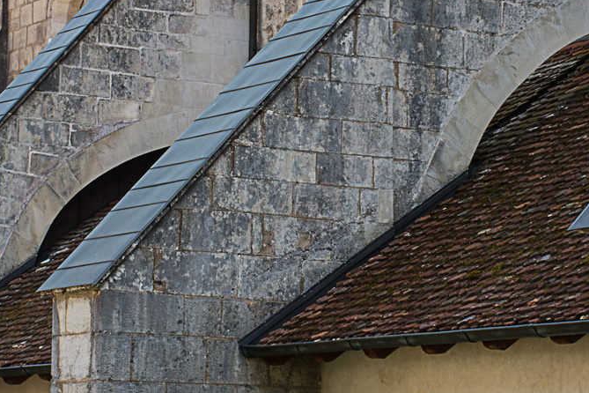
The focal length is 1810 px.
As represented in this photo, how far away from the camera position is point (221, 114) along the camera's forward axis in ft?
42.0

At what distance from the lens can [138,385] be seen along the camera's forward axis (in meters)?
12.0

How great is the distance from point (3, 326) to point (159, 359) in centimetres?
382

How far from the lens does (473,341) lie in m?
10.6

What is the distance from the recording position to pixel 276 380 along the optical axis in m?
12.6

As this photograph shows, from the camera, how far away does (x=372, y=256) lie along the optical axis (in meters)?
12.7

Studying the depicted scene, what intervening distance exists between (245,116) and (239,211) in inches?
25.6

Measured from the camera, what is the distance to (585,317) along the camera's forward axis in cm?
953

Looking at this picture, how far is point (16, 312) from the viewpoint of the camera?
15777mm

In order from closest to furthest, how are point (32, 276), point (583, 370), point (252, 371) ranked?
point (583, 370) < point (252, 371) < point (32, 276)

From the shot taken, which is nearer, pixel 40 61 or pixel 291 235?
pixel 291 235

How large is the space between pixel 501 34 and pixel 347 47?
123 centimetres

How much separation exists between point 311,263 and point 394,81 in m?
1.42

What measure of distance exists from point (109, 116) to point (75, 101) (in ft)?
1.29

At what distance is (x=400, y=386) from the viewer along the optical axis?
12231 millimetres

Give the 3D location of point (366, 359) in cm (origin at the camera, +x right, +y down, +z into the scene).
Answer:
(50, 112, 1250)

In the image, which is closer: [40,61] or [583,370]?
[583,370]

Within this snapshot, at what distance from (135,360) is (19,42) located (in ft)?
35.1

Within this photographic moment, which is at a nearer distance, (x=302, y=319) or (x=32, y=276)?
(x=302, y=319)

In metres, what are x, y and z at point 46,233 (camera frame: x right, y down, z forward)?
(-2.34, 0.34, 17.13)

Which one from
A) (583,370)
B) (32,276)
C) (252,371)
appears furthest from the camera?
(32,276)

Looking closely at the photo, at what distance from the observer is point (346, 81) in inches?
499

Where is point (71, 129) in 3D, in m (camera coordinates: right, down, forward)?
(-2.10, -0.64, 17.12)
